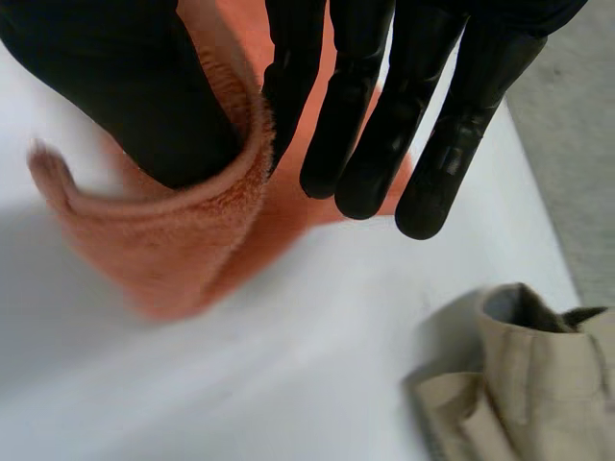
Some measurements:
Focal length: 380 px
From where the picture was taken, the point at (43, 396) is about 173 mm away.
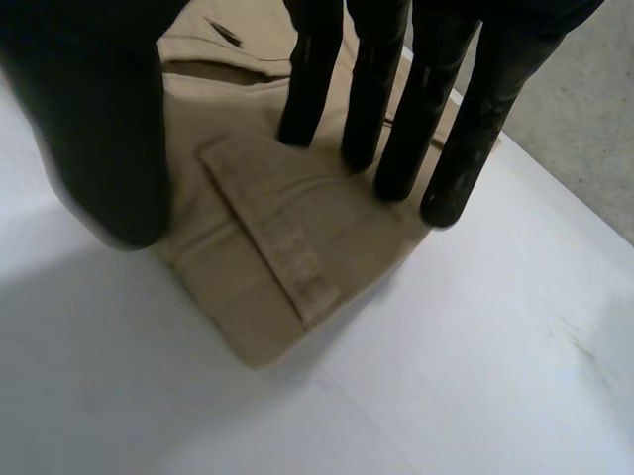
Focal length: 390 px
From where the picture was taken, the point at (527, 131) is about 546 mm away.
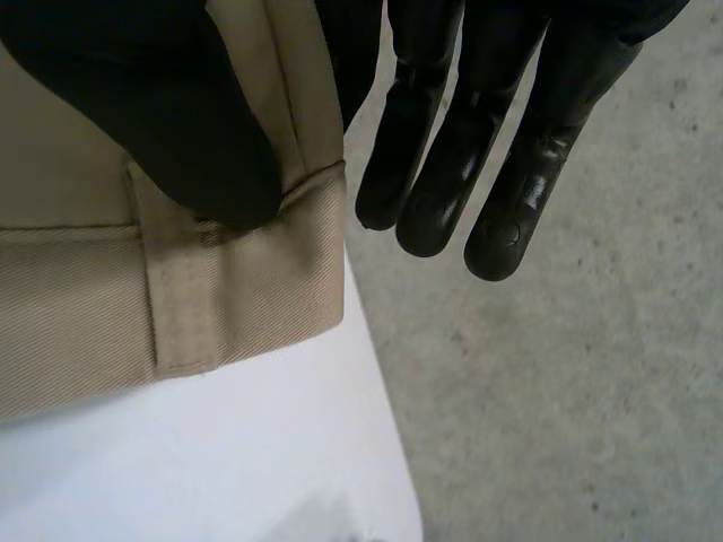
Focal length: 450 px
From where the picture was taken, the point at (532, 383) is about 528 mm away.
